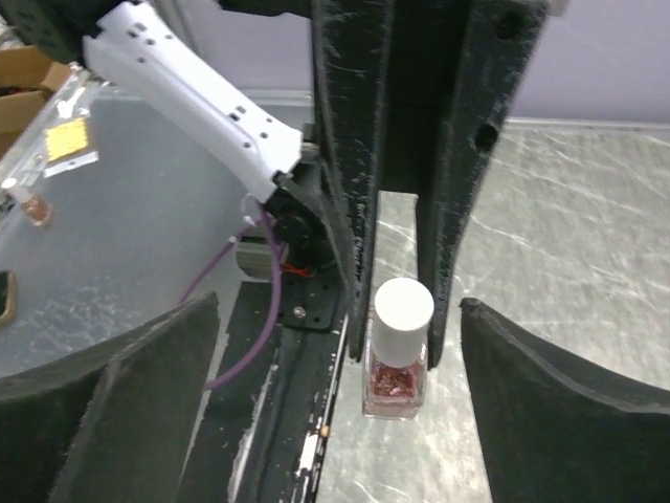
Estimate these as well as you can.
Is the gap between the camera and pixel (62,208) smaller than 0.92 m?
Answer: Yes
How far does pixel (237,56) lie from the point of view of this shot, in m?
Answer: 0.682 m
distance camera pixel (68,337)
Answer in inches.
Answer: 20.7 in
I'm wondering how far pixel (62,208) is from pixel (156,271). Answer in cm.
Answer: 20.4 cm
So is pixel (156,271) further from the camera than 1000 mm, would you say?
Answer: No
